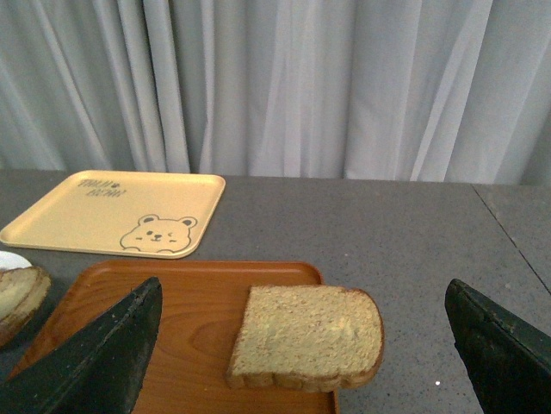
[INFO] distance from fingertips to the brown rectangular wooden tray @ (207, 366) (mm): 287
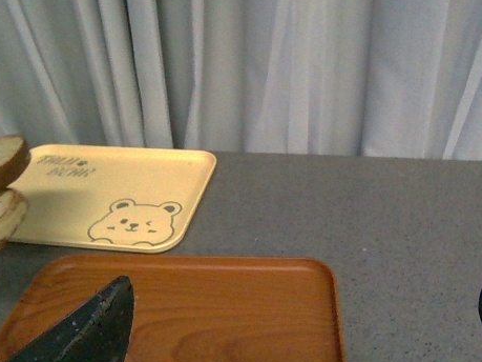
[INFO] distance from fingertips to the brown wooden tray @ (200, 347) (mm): 299
